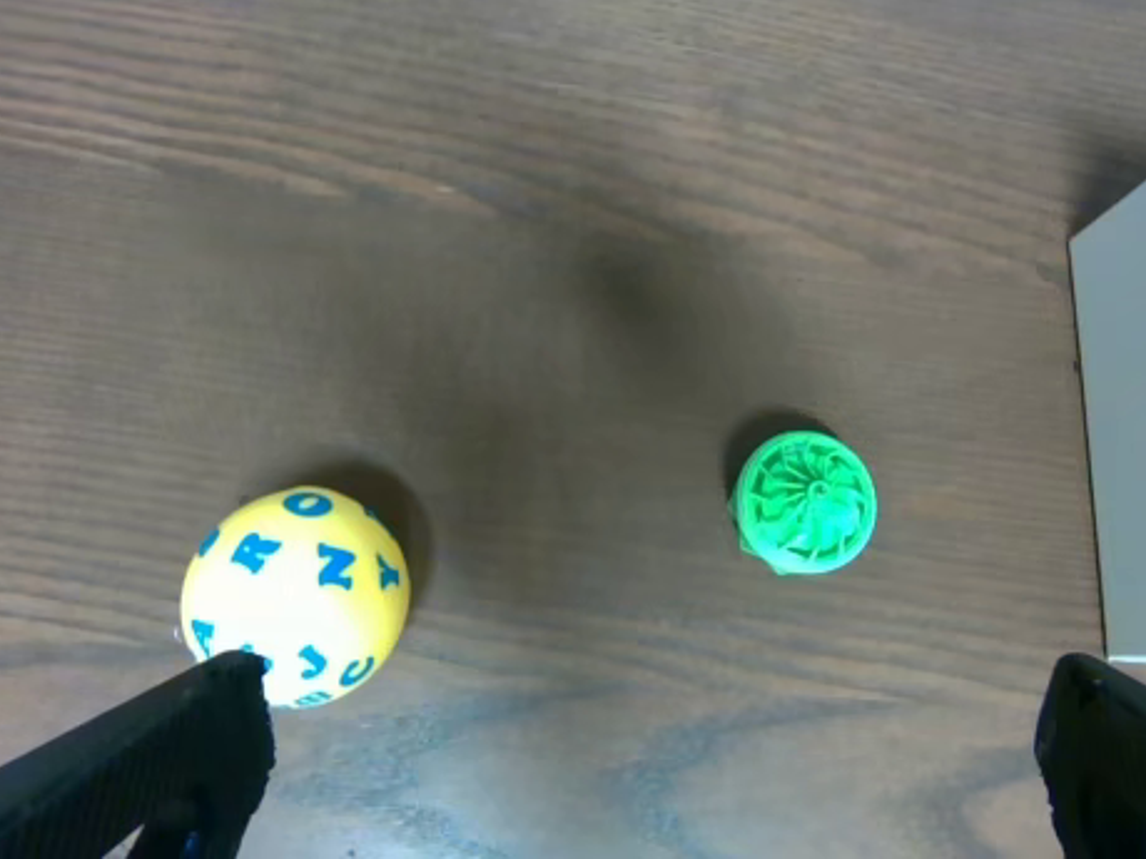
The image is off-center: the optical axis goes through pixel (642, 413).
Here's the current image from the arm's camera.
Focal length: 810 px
<question>How is the lettered ball positioned relative to the camera? Give its x, y, z in centimetres, where the axes are x right, y down, z forward.</question>
<answer>(-9.8, 4.8, 22.9)</answer>
<question>Express the location of the green round toy relative to the camera as a 3D vector in centimetres, with the axes being x right, y down, z forward.</question>
<answer>(5.8, 2.8, 29.1)</answer>
